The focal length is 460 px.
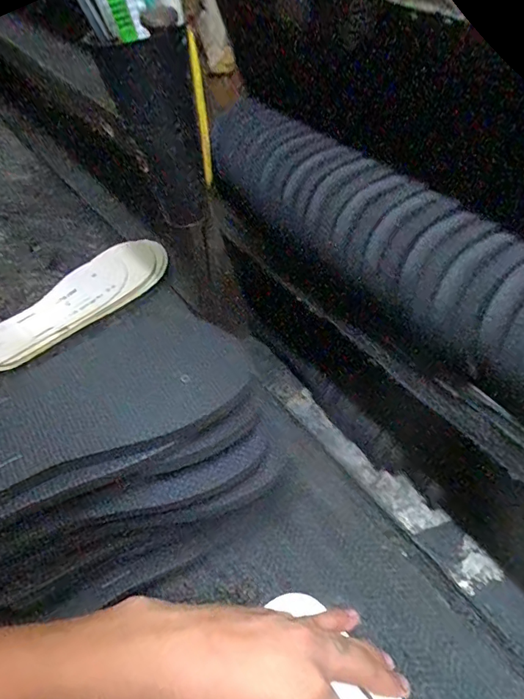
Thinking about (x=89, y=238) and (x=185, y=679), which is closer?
(x=185, y=679)

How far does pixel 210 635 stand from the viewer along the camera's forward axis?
9.88 inches

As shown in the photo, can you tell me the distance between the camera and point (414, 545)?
411 mm

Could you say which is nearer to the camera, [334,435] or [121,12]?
[121,12]

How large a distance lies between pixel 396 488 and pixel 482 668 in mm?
149

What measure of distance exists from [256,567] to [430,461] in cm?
19.1

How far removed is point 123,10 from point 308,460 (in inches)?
15.52

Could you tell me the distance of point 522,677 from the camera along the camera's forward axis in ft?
1.138

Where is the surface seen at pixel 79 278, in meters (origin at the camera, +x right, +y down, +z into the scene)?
(-0.255, -0.099, 0.643)

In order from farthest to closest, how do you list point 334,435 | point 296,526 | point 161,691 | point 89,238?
1. point 89,238
2. point 334,435
3. point 296,526
4. point 161,691

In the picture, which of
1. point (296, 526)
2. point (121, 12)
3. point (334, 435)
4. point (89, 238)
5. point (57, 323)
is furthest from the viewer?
point (89, 238)

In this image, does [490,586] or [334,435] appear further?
[334,435]

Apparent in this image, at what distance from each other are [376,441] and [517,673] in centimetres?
20.8

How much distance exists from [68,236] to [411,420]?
503 millimetres

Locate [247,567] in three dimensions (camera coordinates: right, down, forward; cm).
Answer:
(-1.3, 19.0, 40.0)

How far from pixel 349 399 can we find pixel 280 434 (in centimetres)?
8.2

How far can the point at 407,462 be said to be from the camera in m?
0.453

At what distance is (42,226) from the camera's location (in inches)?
21.36

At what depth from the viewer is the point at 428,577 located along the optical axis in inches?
15.50

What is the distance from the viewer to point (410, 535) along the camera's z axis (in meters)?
0.416

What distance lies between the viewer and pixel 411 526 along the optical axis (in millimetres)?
422

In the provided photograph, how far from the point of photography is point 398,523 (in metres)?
0.423

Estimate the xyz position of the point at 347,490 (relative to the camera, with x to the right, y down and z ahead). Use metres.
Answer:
(0.082, 0.136, 0.443)
